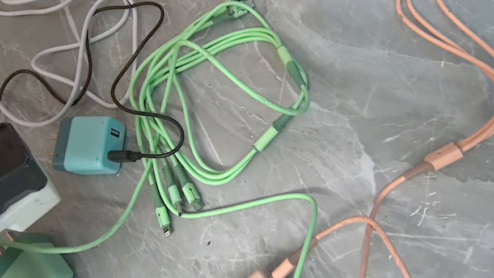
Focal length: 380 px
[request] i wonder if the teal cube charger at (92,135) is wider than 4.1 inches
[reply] No
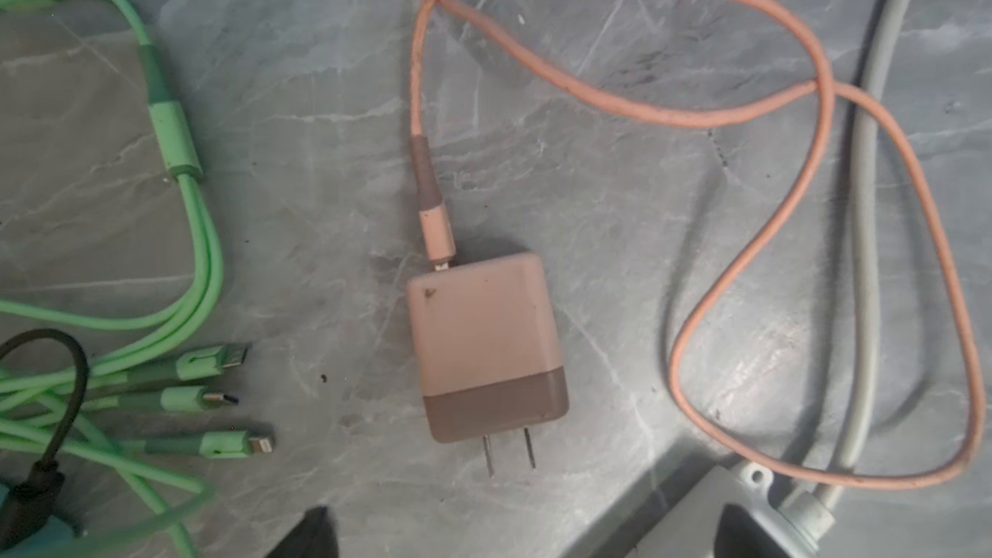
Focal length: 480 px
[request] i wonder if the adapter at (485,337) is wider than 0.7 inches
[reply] Yes
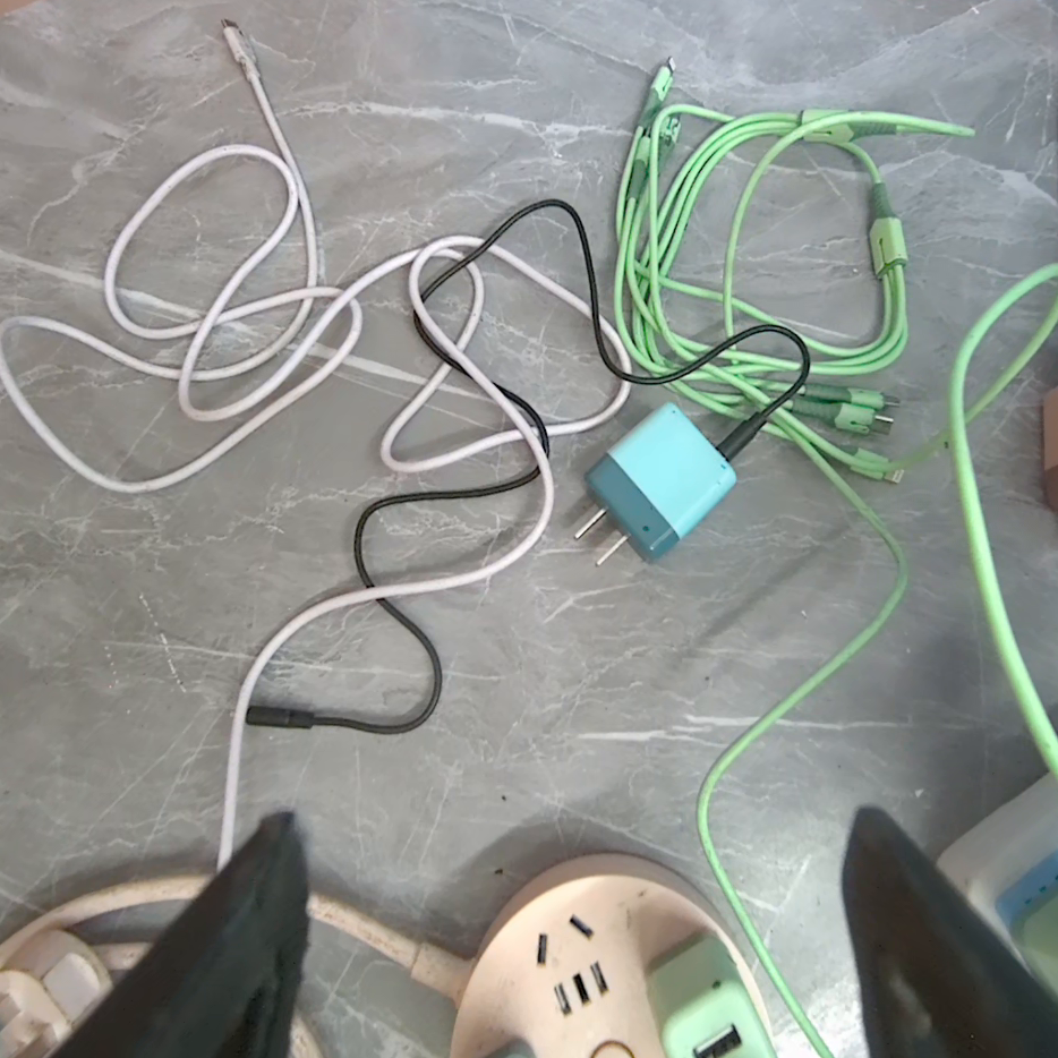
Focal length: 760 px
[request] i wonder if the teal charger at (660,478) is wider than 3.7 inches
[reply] No
